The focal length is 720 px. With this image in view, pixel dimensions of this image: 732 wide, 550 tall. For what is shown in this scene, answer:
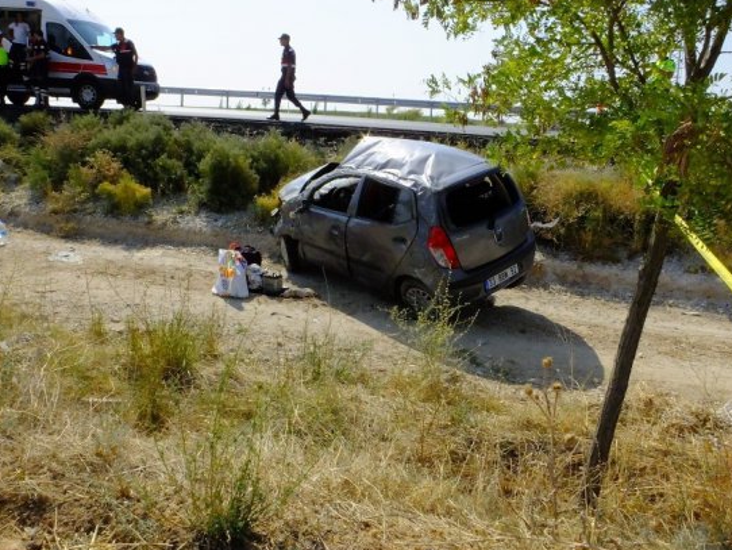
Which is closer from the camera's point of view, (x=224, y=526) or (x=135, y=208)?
(x=224, y=526)

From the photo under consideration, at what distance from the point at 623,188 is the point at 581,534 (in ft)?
27.6

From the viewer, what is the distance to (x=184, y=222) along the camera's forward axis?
40.6ft

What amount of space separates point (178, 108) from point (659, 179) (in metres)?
25.8

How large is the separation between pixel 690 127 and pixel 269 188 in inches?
406

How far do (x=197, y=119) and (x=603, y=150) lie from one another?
14.8 metres

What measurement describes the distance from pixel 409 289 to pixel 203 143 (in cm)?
688

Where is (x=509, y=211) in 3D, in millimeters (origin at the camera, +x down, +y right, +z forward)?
(-721, 1628, 8165)

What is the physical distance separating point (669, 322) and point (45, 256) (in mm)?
8956

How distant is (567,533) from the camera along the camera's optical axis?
3.44m

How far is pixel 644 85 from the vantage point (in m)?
3.42

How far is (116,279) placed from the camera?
988 centimetres

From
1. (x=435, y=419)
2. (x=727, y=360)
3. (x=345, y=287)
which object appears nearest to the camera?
(x=435, y=419)

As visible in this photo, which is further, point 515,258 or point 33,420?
point 515,258

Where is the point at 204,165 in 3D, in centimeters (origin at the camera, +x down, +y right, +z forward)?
(-196, -288, 1279)

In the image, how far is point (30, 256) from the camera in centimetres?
1093

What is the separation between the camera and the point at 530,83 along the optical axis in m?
3.93

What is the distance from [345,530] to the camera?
338cm

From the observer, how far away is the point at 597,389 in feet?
22.4

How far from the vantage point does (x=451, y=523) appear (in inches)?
141

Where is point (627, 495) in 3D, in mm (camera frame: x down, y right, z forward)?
(1316, 1564, 4376)

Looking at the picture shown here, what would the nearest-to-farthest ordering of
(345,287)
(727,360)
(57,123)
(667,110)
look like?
1. (667,110)
2. (727,360)
3. (345,287)
4. (57,123)

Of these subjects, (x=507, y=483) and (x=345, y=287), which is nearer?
(x=507, y=483)
